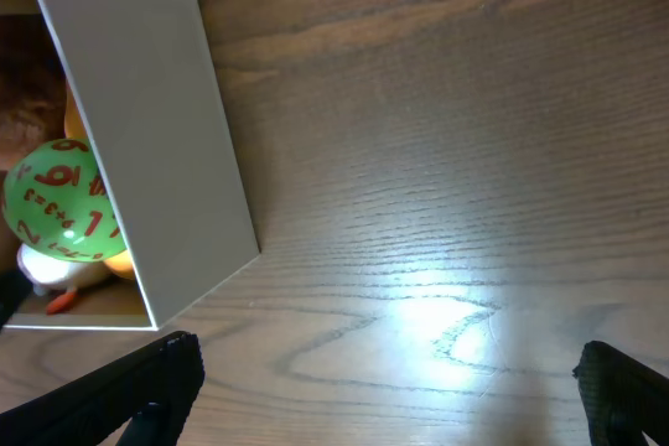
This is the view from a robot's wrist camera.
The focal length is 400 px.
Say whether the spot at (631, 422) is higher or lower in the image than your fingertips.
Lower.
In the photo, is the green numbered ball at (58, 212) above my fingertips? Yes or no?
Yes.
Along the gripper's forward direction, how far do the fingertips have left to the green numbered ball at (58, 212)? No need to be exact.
10 cm.
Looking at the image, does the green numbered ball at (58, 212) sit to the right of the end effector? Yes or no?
No.
